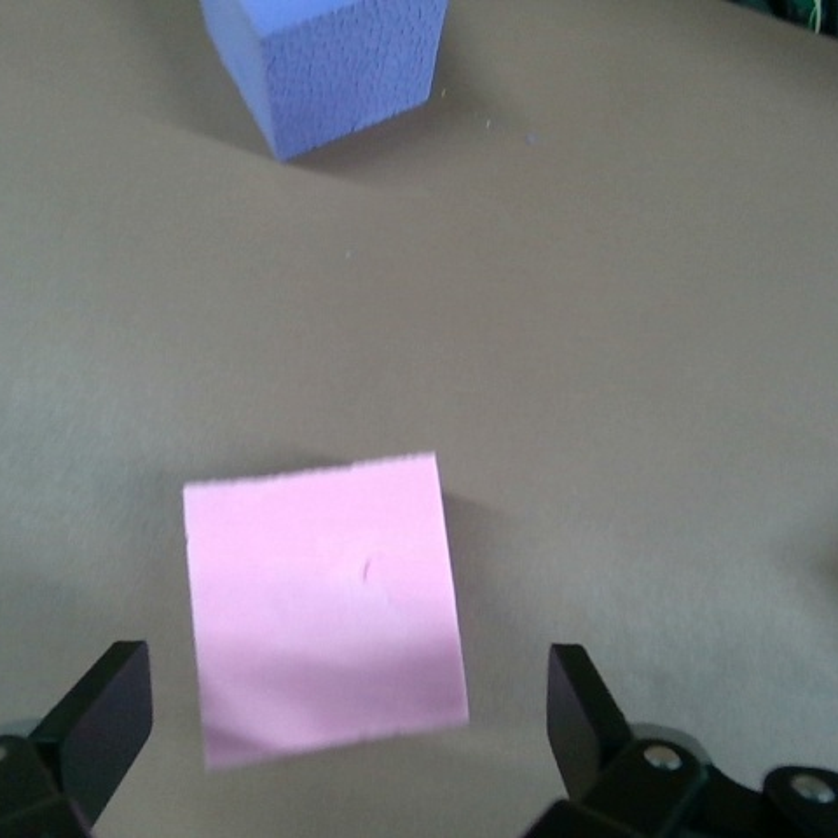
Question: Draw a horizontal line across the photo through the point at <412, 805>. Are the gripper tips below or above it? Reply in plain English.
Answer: The gripper tips appear above the point at <412, 805> in the photo.

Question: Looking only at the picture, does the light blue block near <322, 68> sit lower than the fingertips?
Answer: No.

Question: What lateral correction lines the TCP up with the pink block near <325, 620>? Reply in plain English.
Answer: 0.004 meters left to line up with the pink block near <325, 620>.

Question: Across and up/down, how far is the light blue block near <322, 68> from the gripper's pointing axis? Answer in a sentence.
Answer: The in-plane displacement from the gripper axis to the light blue block near <322, 68> amounts to 0.011 meters left and 0.166 meters up.

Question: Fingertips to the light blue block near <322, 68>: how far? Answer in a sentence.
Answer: The gap is 0.175 meters.

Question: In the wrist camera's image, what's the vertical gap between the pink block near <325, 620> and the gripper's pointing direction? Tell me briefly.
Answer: Should be 0.020 meters up.

